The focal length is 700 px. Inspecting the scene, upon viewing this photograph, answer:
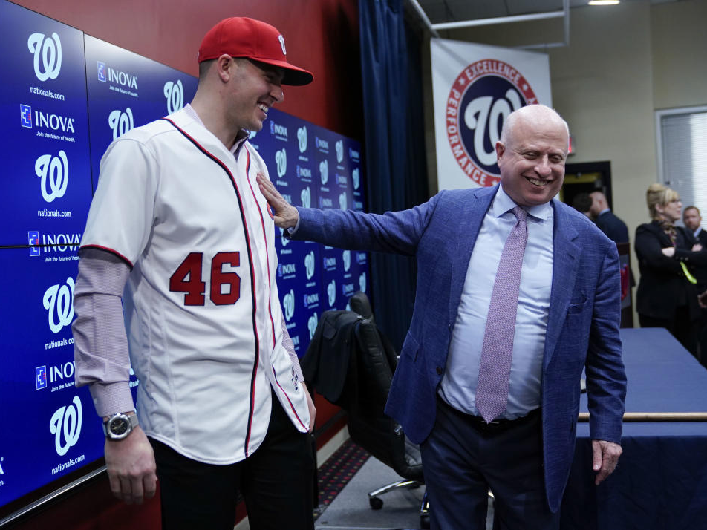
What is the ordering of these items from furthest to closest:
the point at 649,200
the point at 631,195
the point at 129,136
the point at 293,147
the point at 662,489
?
the point at 631,195 → the point at 649,200 → the point at 293,147 → the point at 662,489 → the point at 129,136

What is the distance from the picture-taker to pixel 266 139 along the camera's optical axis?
3409 mm

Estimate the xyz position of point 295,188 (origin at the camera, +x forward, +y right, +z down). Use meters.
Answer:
(3.77, -0.31, -0.42)

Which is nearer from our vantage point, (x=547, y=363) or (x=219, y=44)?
(x=219, y=44)

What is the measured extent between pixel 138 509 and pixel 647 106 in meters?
6.63

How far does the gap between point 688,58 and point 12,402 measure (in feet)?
24.8

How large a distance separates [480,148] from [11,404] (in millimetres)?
4561

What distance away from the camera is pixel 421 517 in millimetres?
3096

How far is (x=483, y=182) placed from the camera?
222 inches

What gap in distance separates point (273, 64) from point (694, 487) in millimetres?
1713

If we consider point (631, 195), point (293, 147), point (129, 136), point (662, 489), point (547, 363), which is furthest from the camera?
point (631, 195)

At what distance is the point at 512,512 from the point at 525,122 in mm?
977

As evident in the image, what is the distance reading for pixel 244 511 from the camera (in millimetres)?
3046

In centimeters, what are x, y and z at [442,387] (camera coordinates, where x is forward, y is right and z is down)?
(178, 23, 31)

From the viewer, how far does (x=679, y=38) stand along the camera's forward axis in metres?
7.35

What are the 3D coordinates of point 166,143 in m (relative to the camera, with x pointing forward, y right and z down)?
(1.30, -0.35, -0.23)

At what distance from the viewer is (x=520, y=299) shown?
1.71 metres

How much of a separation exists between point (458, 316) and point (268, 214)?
0.57 meters

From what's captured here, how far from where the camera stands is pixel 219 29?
1417 millimetres

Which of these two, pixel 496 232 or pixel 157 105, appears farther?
pixel 157 105

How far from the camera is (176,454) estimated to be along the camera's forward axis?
4.18ft

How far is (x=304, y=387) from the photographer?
5.09 ft

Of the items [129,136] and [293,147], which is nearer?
[129,136]
